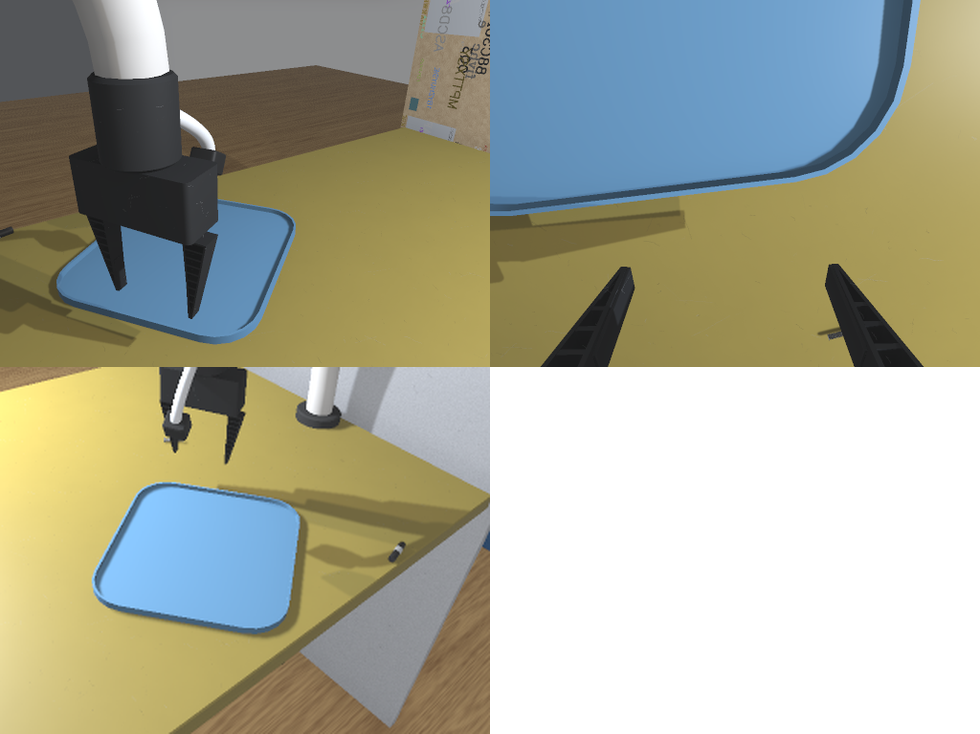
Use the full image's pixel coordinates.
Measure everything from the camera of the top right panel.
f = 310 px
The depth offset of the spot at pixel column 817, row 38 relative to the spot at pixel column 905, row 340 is -11.1cm.
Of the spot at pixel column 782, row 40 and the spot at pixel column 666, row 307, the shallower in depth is the spot at pixel column 782, row 40.
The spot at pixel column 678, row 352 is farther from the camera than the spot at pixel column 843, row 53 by 10.8cm.
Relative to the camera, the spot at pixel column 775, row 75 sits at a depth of 13.8cm.
